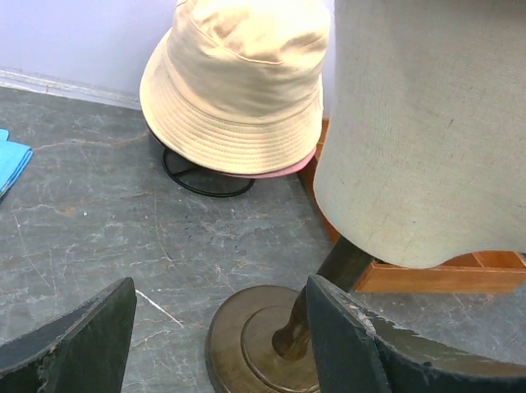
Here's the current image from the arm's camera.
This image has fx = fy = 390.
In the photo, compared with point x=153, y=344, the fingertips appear higher.
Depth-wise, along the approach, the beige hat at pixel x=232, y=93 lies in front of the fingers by 30.7 cm.
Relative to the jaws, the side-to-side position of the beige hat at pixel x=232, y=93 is 1.2 cm right.
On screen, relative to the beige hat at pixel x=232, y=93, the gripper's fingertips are lower.
